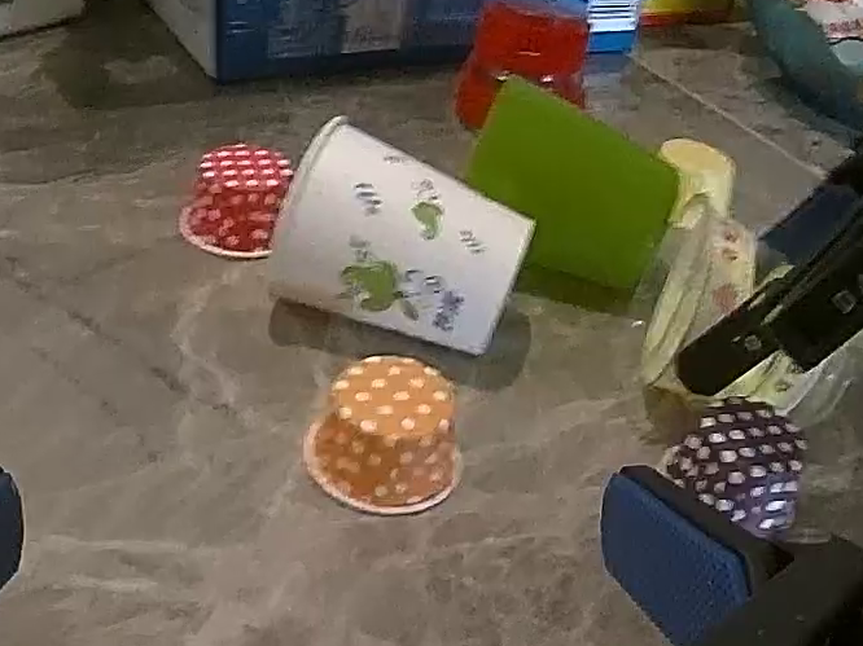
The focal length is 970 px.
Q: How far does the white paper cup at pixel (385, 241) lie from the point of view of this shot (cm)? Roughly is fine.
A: 32 cm
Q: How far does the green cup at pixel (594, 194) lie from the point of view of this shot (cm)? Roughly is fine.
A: 37 cm
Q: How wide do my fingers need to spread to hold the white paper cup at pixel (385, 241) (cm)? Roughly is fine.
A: 8 cm
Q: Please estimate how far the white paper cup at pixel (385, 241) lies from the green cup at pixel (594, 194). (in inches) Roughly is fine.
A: 4 in
